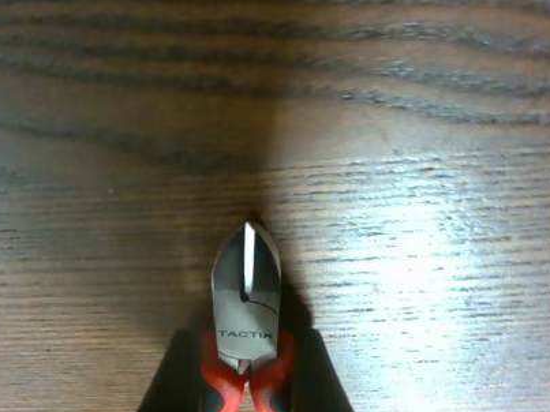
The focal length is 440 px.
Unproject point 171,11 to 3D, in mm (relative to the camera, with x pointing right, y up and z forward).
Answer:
(-16, 29, 65)

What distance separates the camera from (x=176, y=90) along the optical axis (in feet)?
0.232

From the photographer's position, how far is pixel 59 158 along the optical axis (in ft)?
0.249

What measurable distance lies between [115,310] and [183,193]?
34mm

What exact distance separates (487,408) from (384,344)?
3.7cm

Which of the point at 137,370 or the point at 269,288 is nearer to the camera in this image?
the point at 269,288

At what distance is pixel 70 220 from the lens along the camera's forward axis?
82 mm

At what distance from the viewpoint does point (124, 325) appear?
9.7cm

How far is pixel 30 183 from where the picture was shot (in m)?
0.078

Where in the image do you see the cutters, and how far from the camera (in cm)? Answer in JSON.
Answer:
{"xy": [247, 292], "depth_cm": 8.2}

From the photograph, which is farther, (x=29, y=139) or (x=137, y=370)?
(x=137, y=370)

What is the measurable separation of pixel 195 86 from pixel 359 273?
4.9cm

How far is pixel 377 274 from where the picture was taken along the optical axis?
92mm

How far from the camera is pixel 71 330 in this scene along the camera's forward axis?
0.097m

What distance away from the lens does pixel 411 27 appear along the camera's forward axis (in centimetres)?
6.8

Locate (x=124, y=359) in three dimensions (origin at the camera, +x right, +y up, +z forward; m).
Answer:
(-0.035, -0.036, 0.102)
